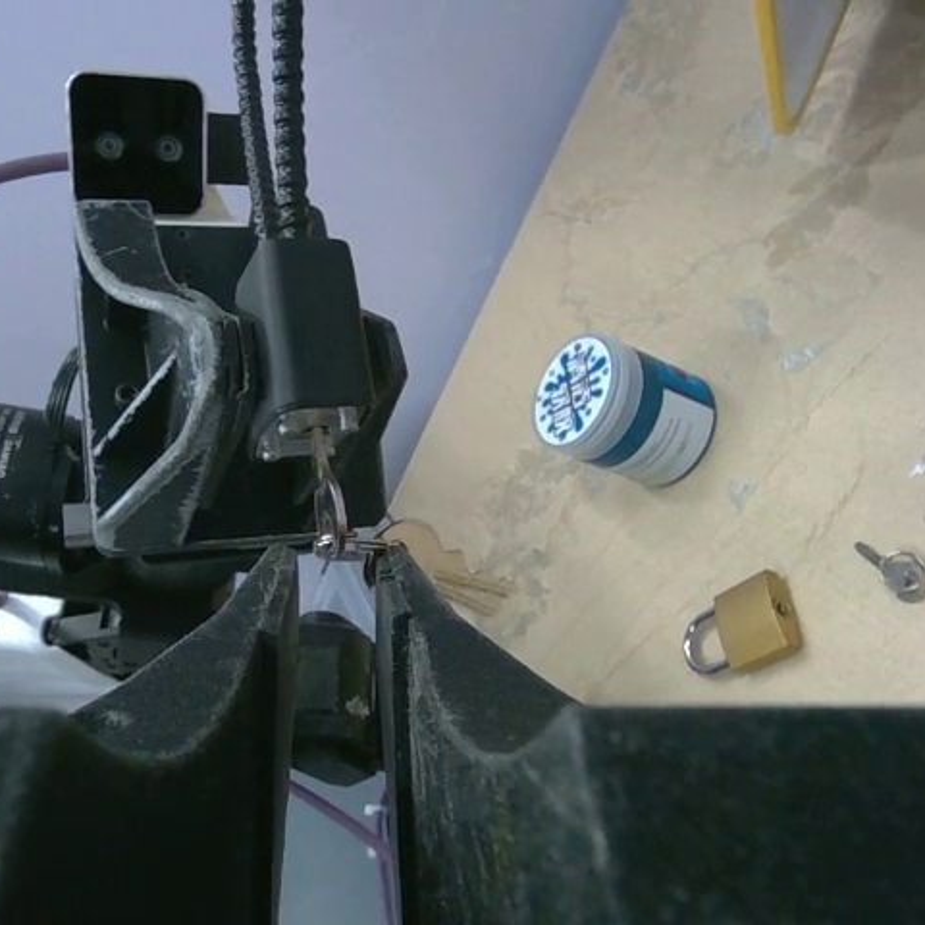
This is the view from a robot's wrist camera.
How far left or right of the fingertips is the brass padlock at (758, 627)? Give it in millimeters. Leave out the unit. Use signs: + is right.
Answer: 180
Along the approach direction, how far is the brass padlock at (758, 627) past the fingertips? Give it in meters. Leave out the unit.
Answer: 0.092
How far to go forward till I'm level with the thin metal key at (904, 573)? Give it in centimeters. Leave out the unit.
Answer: 8.9
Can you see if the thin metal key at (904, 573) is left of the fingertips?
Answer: no
